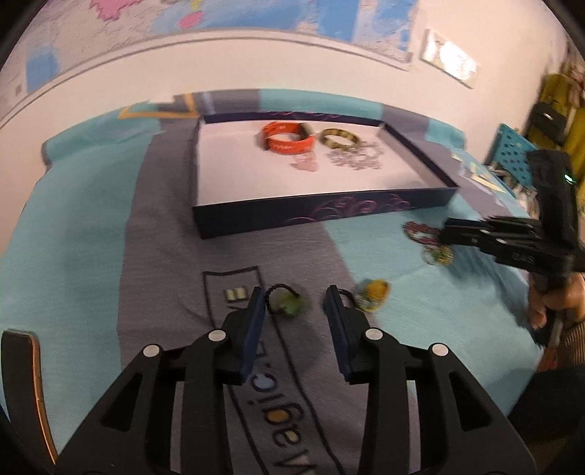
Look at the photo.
From the camera, how far is the surface at [159, 129]? Use meters.
=> 0.288m
The surface at [302, 86] and the surface at [276, 171]: which one is nearer to the camera?
=> the surface at [276, 171]
Please report the distance between the lens and the surface at [271, 306]. Use meters.
=> 0.134m
Quick one: the surface at [485, 229] or the surface at [301, 357], which is farther out from the camera?
=> the surface at [485, 229]
How far does the surface at [335, 406] lie from the point of view of this shot? Use meters.
=> 0.097m
Work out how far the surface at [159, 129] is from the surface at [302, 86]. Use meters.
=> 0.257m
